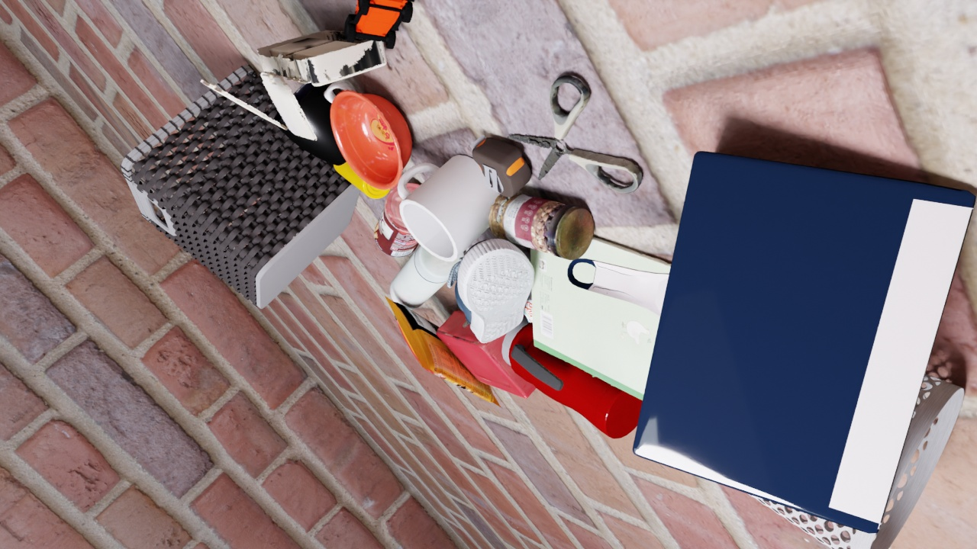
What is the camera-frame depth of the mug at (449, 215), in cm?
83.1
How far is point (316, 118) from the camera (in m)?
0.884
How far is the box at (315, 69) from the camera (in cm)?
77.3
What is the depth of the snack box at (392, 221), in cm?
98.6
